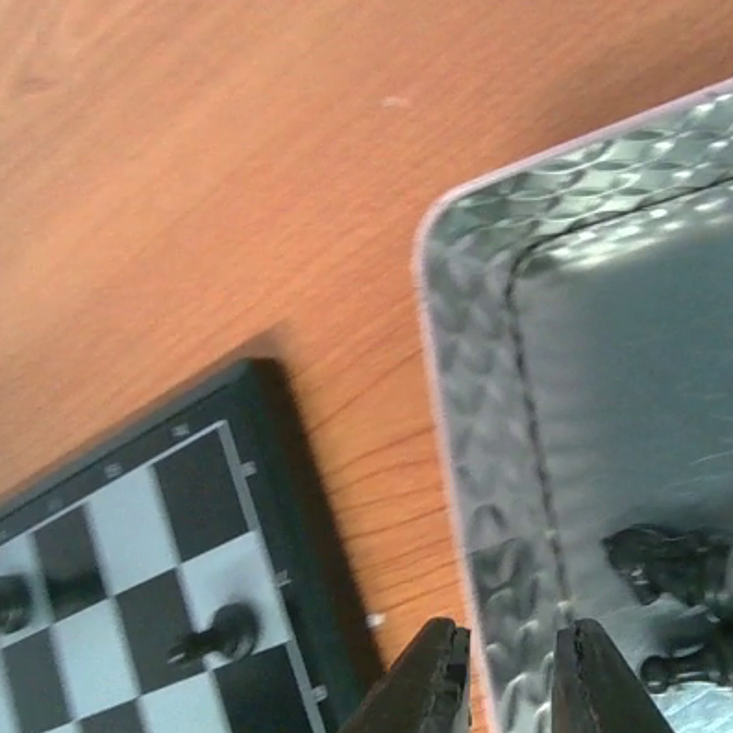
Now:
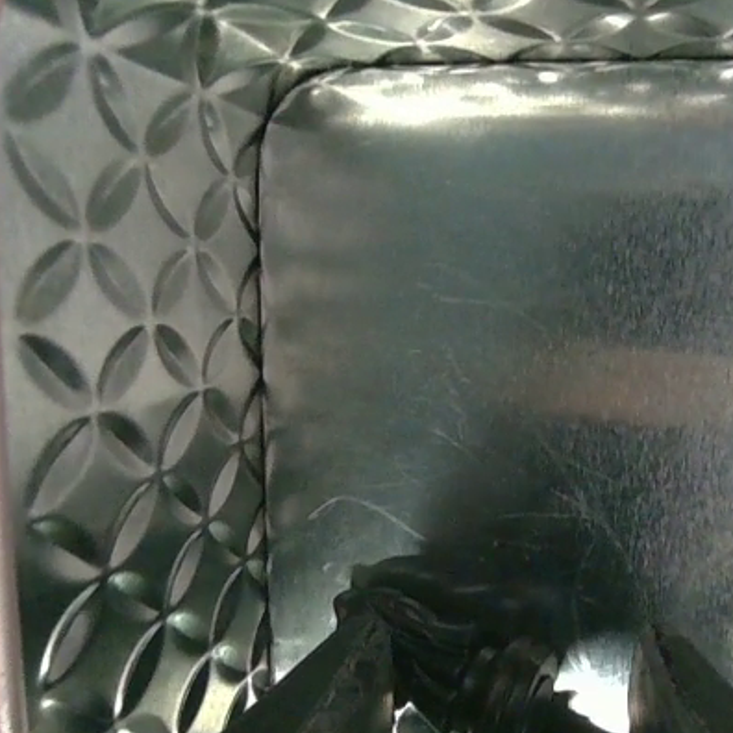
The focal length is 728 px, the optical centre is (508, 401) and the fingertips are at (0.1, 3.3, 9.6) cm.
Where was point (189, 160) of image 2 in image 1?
[486, 300]
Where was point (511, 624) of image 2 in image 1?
[716, 530]
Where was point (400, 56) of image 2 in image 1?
[578, 224]
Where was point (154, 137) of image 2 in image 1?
[472, 290]
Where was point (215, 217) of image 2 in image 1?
[500, 329]
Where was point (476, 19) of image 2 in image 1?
[613, 193]
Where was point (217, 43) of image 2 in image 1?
[493, 240]
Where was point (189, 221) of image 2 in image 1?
[491, 331]
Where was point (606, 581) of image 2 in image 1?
out of view
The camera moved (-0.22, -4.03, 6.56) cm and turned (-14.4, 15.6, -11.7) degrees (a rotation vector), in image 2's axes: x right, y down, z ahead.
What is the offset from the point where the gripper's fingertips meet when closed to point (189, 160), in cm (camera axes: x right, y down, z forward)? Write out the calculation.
In image 1: (486, 300)
Lens distortion: small
With the camera's turn undone = (486, 300) rotated by (14.4, -15.6, 11.7) degrees = (316, 69)
Shift in x = 316 - 189 = 127 px
Pixels from centre = 316 - 508 = -192 px
Depth = (focal length * move right - pixels from centre * move ahead) / shift = (728 * (-0.22) - (-192) * 6.56) / 127 = (-160.16 - (-1259.52)) / 127 = 1099.36 / 127 = 8.7 cm
Right of the camera = (x - centre x) * depth / focal length = (189 - 508) * 8.7 / 728 = -3.8 cm
Down from the camera = (y - centre y) * depth / focal length = (160 - 401) * 8.7 / 728 = -2.9 cm
Offset = (right, down, depth) - fingertips = (-3.8, -2.9, 8.7) - (0.1, 3.3, 9.6) = (-3.9, -6.2, -0.9) cm
Between the fingers? no
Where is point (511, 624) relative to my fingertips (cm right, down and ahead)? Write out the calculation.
In image 1: (716, 530)
Lens distortion: small
With the camera's turn undone = (716, 530) rotated by (14.4, -15.6, 11.7) degrees = (501, 362)
Shift in y = 362 - 624 = -262 px
Pixels from centre = 362 - 401 = -39 px
Depth = (focal length * move down - pixels from centre * move ahead) / shift = (728 * (-4.03) - (-39) * 6.56) / (-262) = (-2933.84 - (-255.84)) / (-262) = -2678 / (-262) = 10.2 cm
Right of the camera = (x - centre x) * depth / focal length = (511 - 508) * 10.2 / 728 = 0.0 cm
Down from the camera = (y - centre y) * depth / focal length = (624 - 401) * 10.2 / 728 = 3.1 cm
Offset = (right, down, depth) - fingertips = (0.0, 3.1, 10.2) - (0.1, 3.3, 9.6) = (-0.1, -0.2, 0.6) cm
Between the fingers? maybe
